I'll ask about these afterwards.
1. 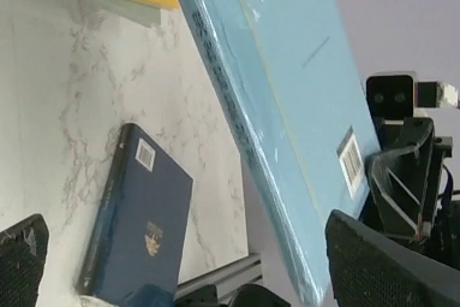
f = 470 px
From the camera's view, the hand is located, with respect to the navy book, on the right.
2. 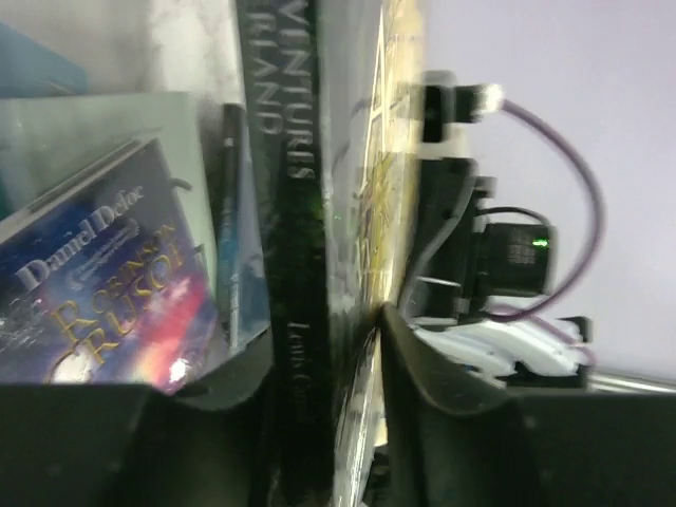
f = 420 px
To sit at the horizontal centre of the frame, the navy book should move right.
